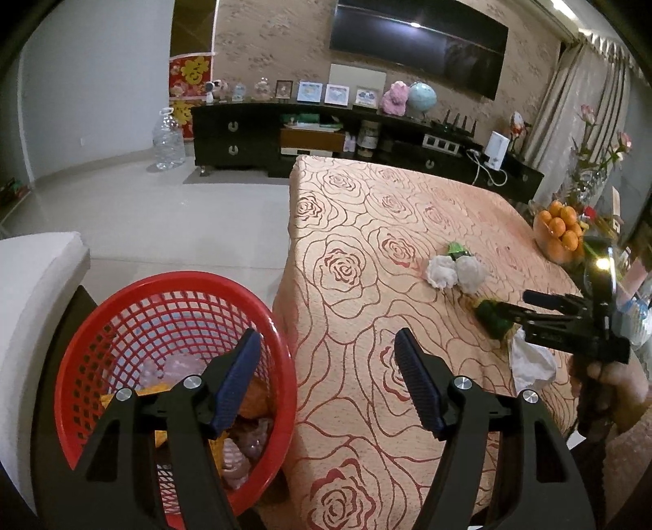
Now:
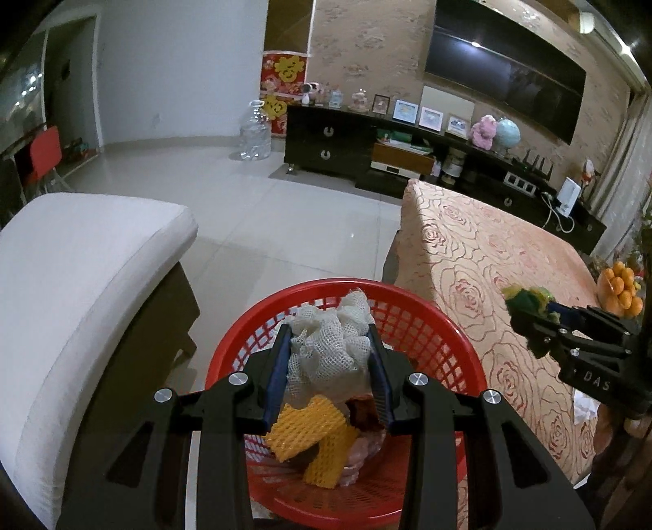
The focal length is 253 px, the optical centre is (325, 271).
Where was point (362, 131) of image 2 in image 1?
[266, 119]
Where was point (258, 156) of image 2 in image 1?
[173, 164]
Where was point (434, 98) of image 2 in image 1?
[343, 74]
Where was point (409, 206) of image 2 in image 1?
[293, 184]
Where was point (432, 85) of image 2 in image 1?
[341, 62]
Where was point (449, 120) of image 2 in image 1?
[356, 92]
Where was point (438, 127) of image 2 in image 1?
[345, 102]
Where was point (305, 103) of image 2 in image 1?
[209, 102]
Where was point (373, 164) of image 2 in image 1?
[283, 150]
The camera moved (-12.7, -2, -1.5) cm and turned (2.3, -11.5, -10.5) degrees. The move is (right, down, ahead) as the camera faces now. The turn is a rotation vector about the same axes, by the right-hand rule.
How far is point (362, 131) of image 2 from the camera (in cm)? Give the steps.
In image 1: (266, 119)
Lens distortion: too large to triangulate
Depth by eye ≈ 120.0 cm
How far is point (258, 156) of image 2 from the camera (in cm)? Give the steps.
In image 1: (173, 164)
Lens distortion: too large to triangulate
Depth by eye ≈ 162.7 cm
